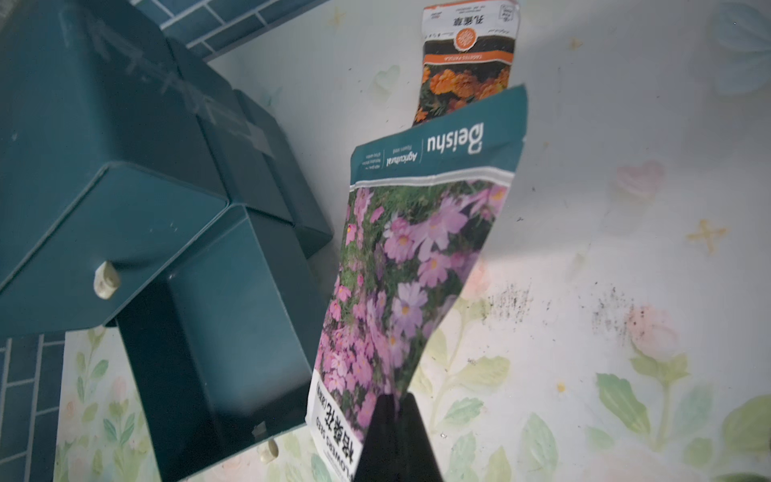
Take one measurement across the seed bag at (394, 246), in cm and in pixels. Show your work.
True size: about 15.0 cm
Edge pixels: (308, 423), (462, 110)
Size in the image = sqrt((462 - 308)^2 + (423 - 110)^2) = 349 px
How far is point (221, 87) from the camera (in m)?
0.28
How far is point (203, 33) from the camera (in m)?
0.47
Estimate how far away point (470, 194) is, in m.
0.08
